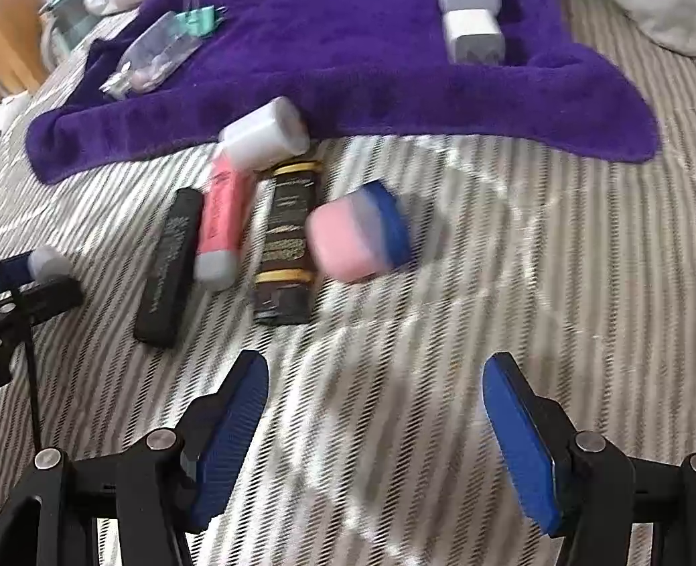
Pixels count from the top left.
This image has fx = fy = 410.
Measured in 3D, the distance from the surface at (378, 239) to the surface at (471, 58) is 115 millimeters.
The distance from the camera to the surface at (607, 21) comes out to 202 millimeters.
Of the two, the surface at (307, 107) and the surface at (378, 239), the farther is the surface at (307, 107).
